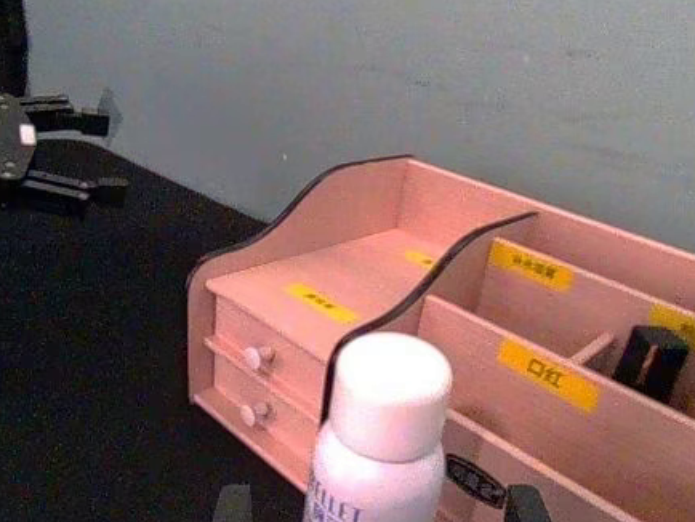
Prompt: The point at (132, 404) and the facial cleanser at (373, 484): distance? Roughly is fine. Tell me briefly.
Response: Roughly 0.25 m in a straight line.

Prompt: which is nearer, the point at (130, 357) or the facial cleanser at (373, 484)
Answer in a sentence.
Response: The facial cleanser at (373, 484) is closer to the camera.

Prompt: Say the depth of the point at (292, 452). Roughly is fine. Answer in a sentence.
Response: The camera is 0.35 m from the point at (292, 452).

